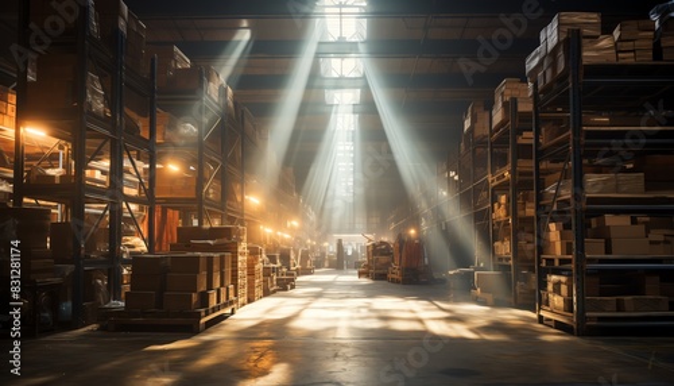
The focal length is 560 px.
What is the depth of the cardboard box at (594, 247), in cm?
877.3
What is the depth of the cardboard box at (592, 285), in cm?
878.1
